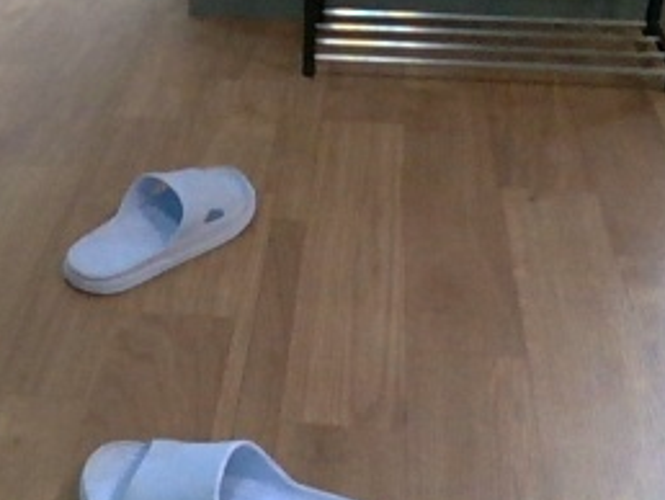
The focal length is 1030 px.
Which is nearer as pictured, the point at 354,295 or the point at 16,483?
the point at 16,483

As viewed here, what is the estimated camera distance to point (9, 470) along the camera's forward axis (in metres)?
0.789

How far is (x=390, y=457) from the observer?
32.52 inches

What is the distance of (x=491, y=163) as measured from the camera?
4.163ft

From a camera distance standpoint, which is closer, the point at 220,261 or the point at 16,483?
the point at 16,483

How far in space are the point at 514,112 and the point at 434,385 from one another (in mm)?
592

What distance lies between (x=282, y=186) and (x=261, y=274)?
18.7 centimetres

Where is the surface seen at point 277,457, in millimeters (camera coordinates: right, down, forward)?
(-45, 166, 819)

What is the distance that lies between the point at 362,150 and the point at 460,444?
20.79 inches

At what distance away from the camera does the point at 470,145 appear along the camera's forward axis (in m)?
1.308

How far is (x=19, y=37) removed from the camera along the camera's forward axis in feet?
5.158

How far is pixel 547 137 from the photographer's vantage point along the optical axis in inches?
52.55

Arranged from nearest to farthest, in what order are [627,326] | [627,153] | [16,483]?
[16,483] → [627,326] → [627,153]

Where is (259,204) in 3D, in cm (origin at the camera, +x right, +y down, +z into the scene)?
(-8.5, -5.1, 116.4)

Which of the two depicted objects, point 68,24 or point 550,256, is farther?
point 68,24

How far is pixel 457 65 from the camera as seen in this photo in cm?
150.5

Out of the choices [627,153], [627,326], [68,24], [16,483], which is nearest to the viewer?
[16,483]

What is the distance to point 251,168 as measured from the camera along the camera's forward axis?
123.6cm

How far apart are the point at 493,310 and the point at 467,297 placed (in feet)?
0.103

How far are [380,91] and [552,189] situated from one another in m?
0.324

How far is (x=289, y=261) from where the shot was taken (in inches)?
41.90

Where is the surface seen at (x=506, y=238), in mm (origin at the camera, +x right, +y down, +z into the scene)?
(183, -12, 1122)

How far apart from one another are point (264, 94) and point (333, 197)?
291 millimetres
